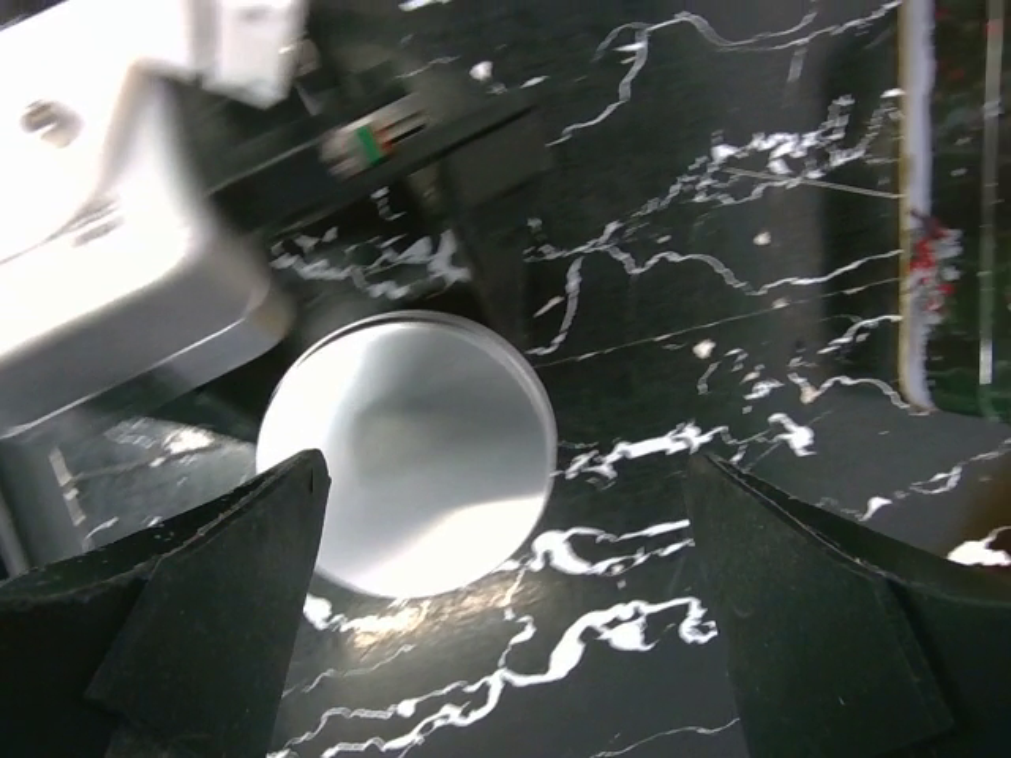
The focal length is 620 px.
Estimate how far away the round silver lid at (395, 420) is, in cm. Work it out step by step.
True size ≈ 8.1 cm
Endpoints: (342, 330), (485, 572)
Size in the image = √((485 − 342)² + (572 − 330)²) = 281 px
Depth = focal length × true size / size in the image = 620 × 8.1 / 281 = 17.9 cm
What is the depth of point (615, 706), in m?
0.265
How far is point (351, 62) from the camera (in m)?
0.227
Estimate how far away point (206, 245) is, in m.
0.070
